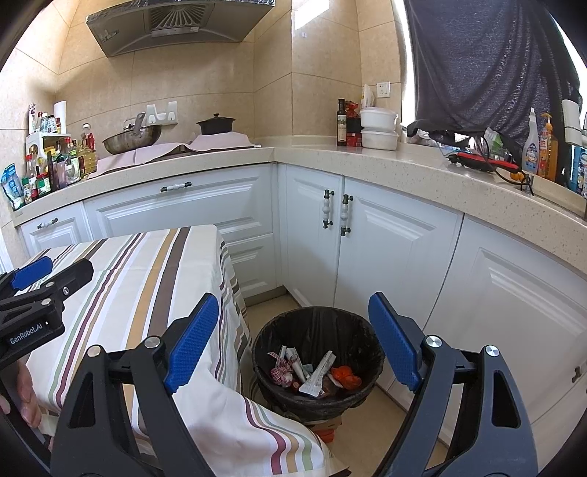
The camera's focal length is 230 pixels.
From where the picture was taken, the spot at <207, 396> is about 17.6 cm away.
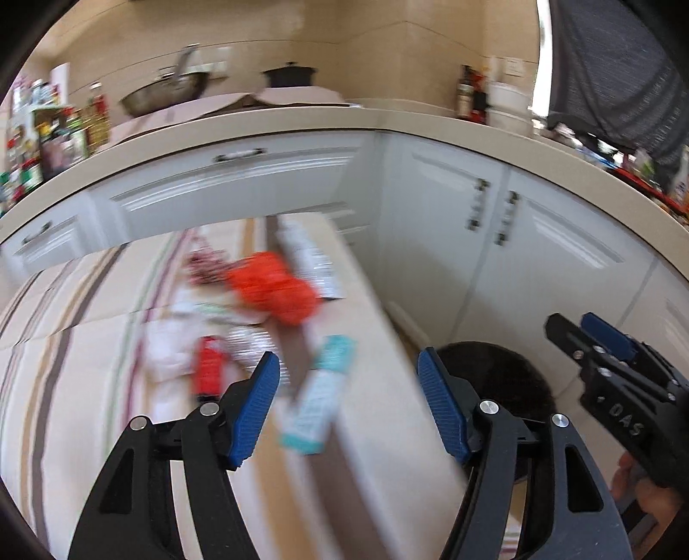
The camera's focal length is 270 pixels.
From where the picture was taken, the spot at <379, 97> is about 76.6 cm away.
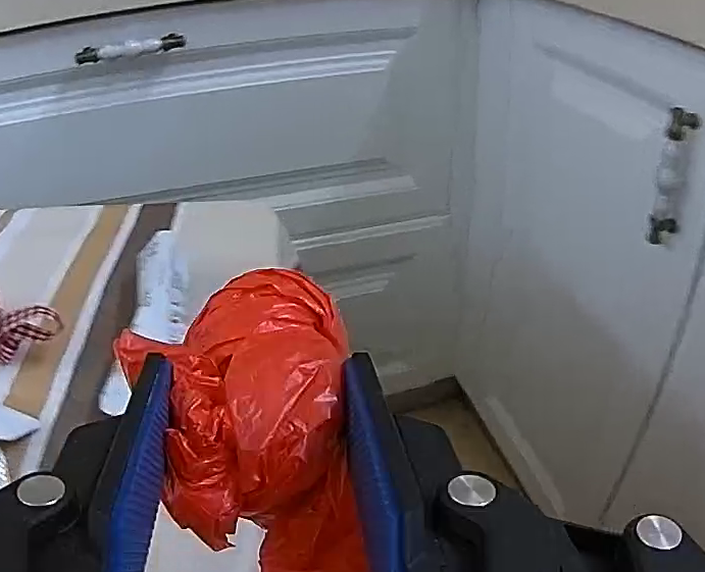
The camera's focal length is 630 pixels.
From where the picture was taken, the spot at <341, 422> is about 11.5 cm away.
